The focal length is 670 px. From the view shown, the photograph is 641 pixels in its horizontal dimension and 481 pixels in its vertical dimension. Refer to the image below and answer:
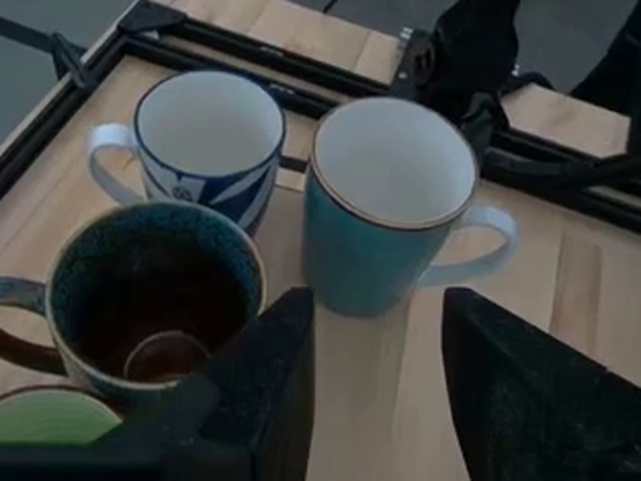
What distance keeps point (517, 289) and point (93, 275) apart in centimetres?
44.3

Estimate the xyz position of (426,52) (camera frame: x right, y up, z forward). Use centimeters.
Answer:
(10.6, 18.7, 64.8)

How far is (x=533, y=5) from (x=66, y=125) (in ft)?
6.872

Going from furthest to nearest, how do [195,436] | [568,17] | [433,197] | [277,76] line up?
1. [568,17]
2. [277,76]
3. [433,197]
4. [195,436]

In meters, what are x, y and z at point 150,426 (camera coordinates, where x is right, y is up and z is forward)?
(-0.015, -0.017, 0.061)

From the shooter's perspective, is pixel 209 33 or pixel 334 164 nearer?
pixel 334 164

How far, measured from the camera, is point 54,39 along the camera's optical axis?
72.5 centimetres

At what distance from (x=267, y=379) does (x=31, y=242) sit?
58.8 cm

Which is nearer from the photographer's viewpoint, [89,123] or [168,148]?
[168,148]

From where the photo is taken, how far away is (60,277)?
0.306m

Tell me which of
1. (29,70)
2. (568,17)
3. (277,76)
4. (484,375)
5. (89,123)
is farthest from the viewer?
(568,17)

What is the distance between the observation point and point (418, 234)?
1.133 ft

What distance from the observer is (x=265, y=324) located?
91mm

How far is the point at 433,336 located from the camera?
0.609m

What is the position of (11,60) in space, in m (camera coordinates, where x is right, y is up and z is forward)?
(-0.859, 0.501, 1.821)

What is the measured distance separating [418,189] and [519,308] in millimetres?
328

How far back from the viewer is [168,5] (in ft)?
2.693

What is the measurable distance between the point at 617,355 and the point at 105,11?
1.862 metres

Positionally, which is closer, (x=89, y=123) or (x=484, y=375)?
(x=484, y=375)

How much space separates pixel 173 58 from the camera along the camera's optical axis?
759 millimetres

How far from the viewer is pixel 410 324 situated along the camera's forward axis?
0.613m

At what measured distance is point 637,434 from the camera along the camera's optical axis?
0.062m

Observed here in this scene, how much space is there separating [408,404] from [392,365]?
6.18 inches
